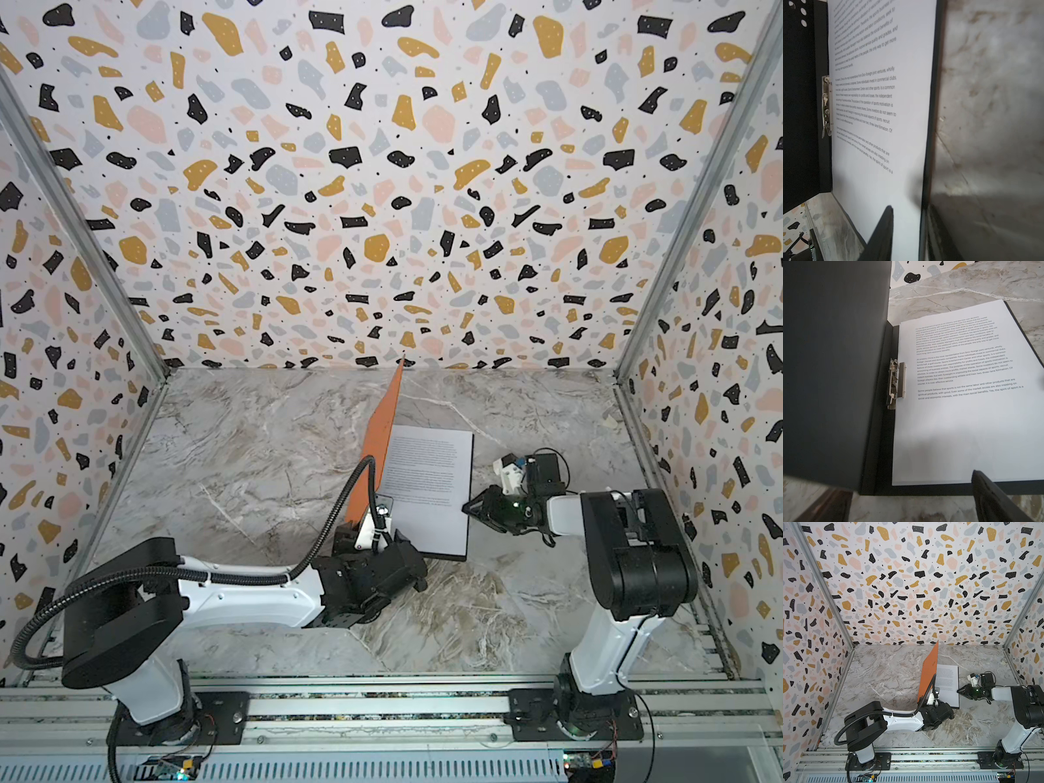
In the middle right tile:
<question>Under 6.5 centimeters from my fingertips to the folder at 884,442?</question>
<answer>no</answer>
